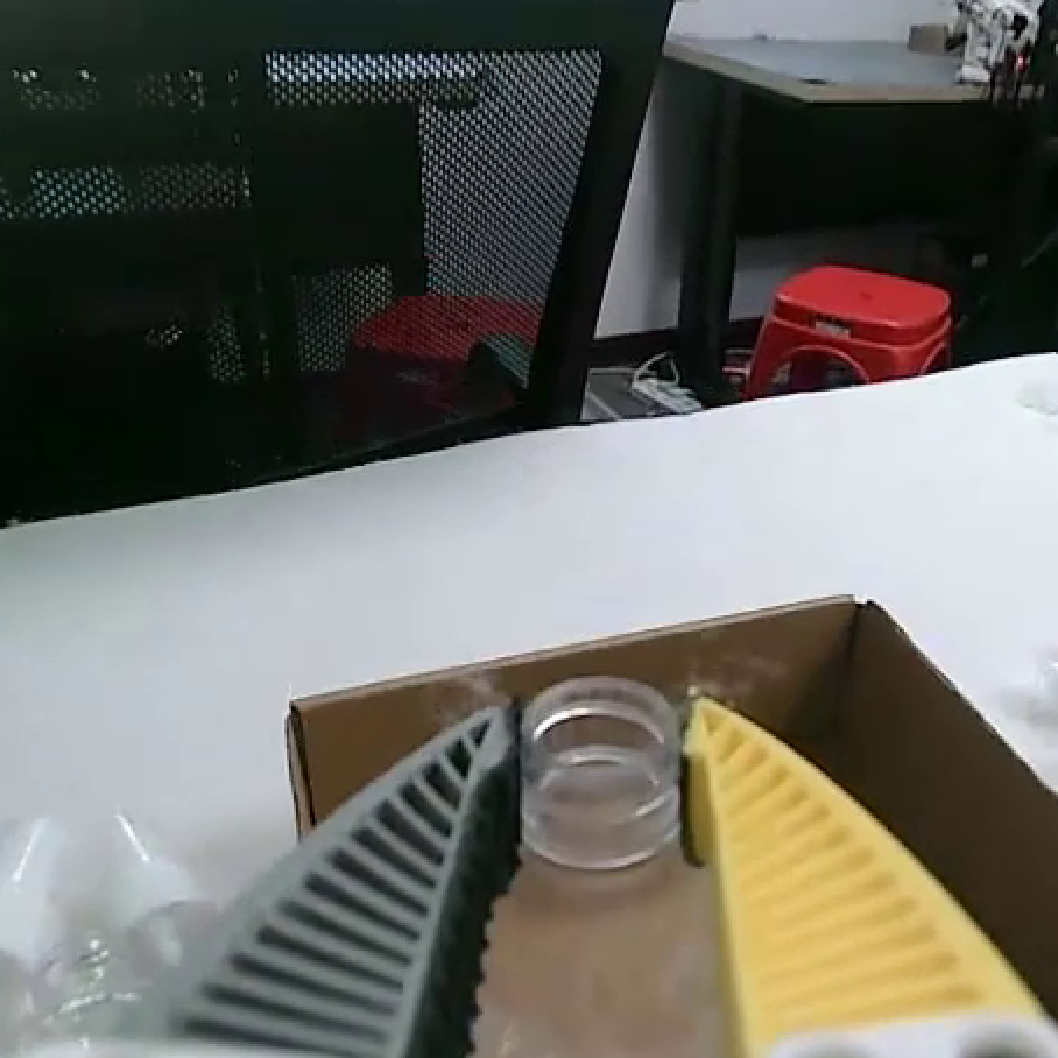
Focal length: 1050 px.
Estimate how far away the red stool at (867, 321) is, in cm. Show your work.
Real span: about 34.8 cm
Edge pixels: (757, 336), (949, 310)
Span in pixels = sqrt((949 - 757)^2 + (336 - 310)^2) = 194 px
Distance = focal length * real span / span in pixels = 1050 * 34.8 / 194 = 188.4 cm
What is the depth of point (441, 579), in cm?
40.7
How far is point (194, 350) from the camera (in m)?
0.547
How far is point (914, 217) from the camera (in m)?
2.721
